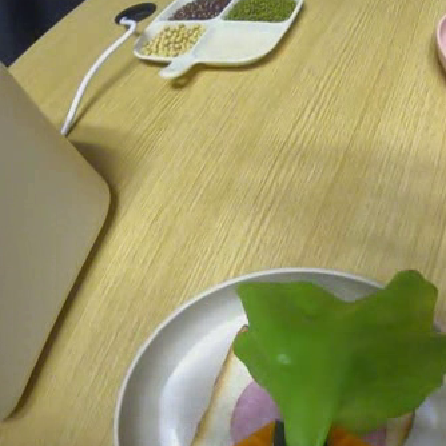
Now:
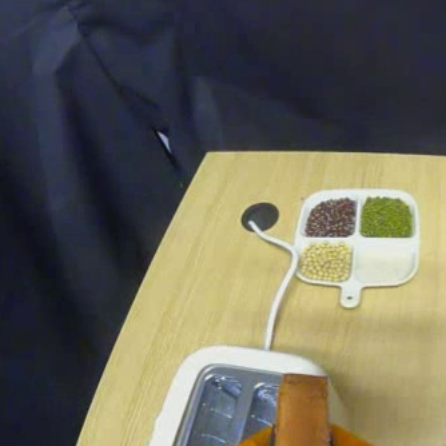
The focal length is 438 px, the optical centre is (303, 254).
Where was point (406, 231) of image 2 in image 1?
[279, 19]
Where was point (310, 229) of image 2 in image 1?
[174, 16]
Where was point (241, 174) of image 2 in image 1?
out of view
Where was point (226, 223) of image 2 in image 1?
[102, 21]
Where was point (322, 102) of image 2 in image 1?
out of view
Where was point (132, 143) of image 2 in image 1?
out of view
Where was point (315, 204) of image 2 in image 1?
out of view
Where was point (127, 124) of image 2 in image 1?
out of view
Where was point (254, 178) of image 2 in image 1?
out of view
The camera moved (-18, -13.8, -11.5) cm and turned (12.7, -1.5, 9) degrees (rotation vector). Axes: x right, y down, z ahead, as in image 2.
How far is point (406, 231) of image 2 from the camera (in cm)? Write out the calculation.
Match in image 1: (279, 19)
Lens distortion: too large to triangulate
Estimated depth ≈ 54.8 cm
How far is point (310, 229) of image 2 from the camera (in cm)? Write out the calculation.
Match in image 1: (174, 16)
Lens distortion: too large to triangulate
Estimated depth ≈ 57.8 cm
